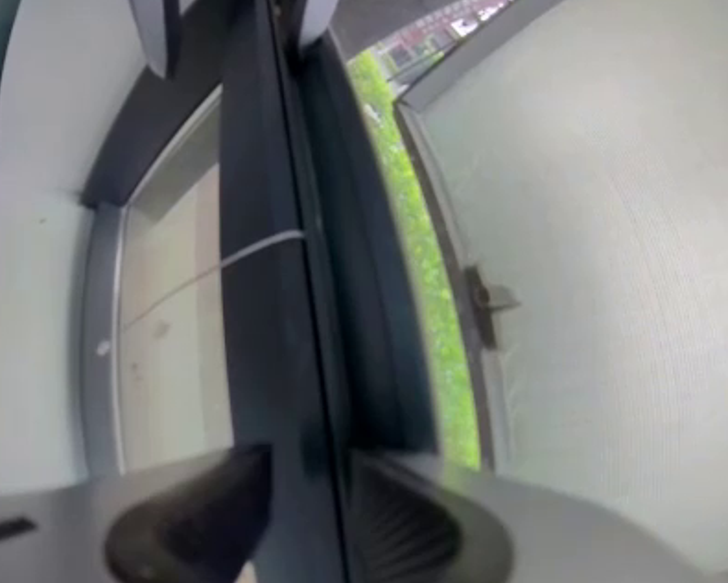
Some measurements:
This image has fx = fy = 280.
1. Between point (72,240) and point (528,106), which is nearer the lens?
Point (528,106)
2. What's the z-distance of point (457,113) from the camera?
Around 43.9 centimetres
3. Would you say point (441,83) lies more than 100 centimetres from where the camera is? Answer yes or no.
No
